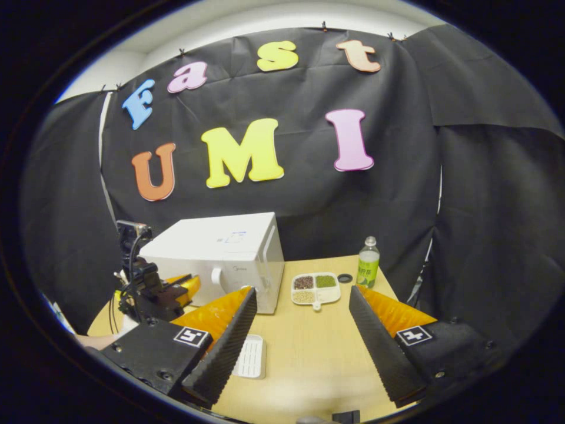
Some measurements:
Estimate the camera's range to point (429, 271). No need to be exact.

Depth: 85 cm.

How much distance separates the camera from point (359, 151)? No need to be exact.

The depth is 71 cm.

Depth to point (438, 164), please. No need to be exact.

Approximately 67 cm.

what is the distance from camera to point (406, 300) minus the distance to point (243, 284)
No need to be exact.

Roughly 61 cm.

Estimate the distance from the camera to point (191, 142). No need to be exact.

About 77 cm.

What is the distance between the camera and point (269, 206)? No need to be exact.

Somewhere near 84 cm.

